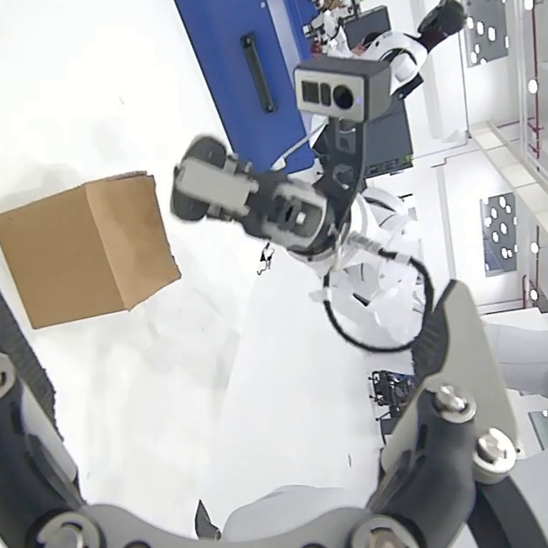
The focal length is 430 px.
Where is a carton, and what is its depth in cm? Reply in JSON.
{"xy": [84, 251], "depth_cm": 25.8}
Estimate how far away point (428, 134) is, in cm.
685.4
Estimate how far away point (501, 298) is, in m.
6.67
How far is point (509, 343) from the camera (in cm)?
56.5
